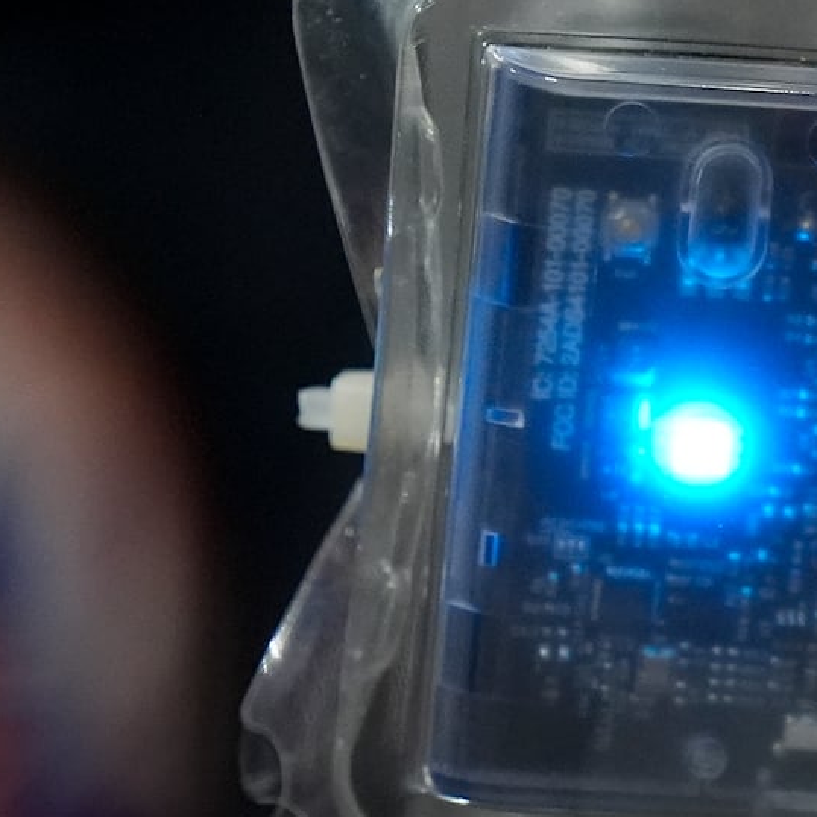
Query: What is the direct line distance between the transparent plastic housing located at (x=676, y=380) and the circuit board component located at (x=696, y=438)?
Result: 7 mm.
